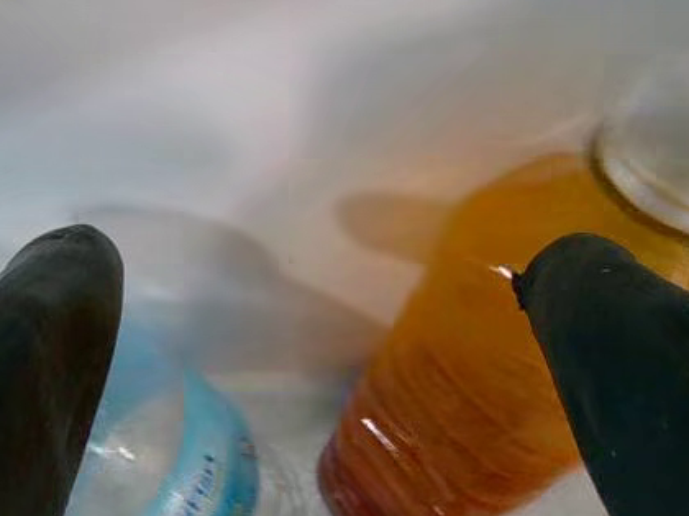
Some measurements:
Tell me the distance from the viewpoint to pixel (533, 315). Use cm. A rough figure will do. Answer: That's 10 centimetres.
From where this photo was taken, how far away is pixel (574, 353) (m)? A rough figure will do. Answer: The camera is 0.09 metres from pixel (574, 353).
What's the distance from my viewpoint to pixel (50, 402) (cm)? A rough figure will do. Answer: That's 7 centimetres.
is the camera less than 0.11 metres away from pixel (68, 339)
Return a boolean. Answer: true
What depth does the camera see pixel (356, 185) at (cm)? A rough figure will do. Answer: I'd say 16 centimetres.
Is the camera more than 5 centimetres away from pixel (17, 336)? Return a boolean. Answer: true
